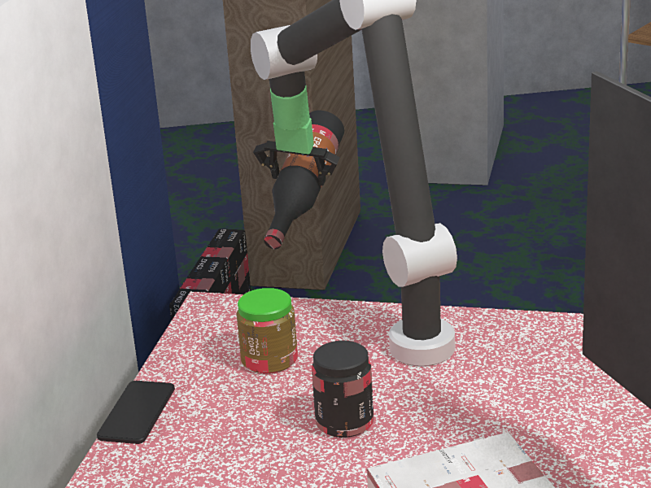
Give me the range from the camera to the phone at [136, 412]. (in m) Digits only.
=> 1.87
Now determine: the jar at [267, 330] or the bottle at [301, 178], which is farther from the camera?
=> bottle
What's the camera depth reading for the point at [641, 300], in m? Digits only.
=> 1.52
